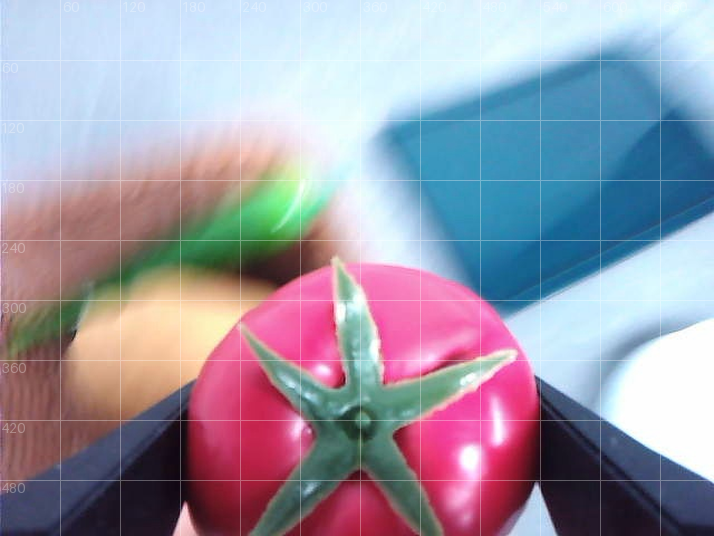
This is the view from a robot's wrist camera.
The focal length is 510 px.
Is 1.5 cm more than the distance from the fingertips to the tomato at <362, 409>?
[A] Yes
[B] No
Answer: [B] No
